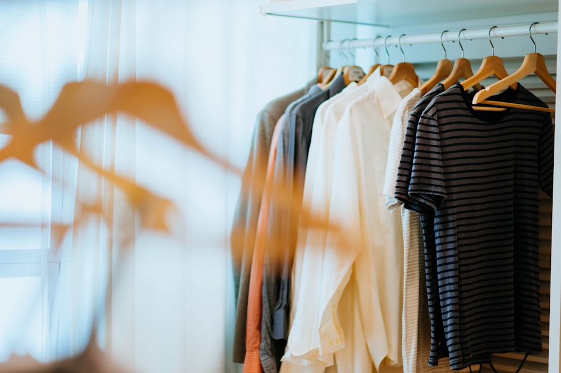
Operator: Find the true width of the shirt collar at pixel [389, 95]. [centimeters]
Robot: 9 cm
Operator: Depth of the short sleeve of striped shirt at pixel [409, 155] from the viewer? [centimeters]
Robot: 198 cm
Operator: What is the distance between the camera and the wooden hanger at pixel [513, 78]? [centimeters]
Robot: 201 cm
